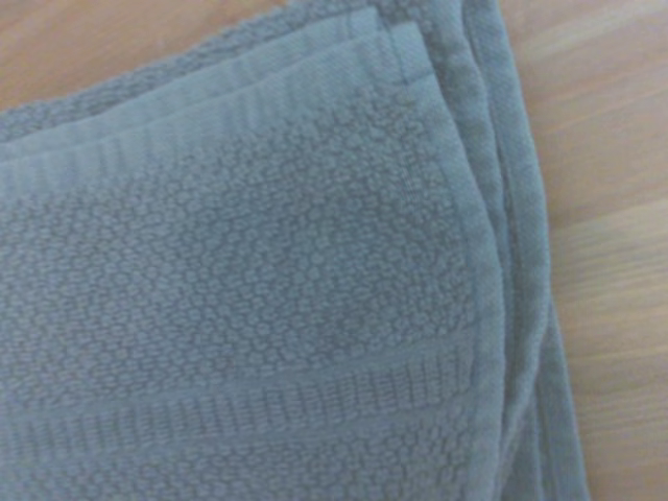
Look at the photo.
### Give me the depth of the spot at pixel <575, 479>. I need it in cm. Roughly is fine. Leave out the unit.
17

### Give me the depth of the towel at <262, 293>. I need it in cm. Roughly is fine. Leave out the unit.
20

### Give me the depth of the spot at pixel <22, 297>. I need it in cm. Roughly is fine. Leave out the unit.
21

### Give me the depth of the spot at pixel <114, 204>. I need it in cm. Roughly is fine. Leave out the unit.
20

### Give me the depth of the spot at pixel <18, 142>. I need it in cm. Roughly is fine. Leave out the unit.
21

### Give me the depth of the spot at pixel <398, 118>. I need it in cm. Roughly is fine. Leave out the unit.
17

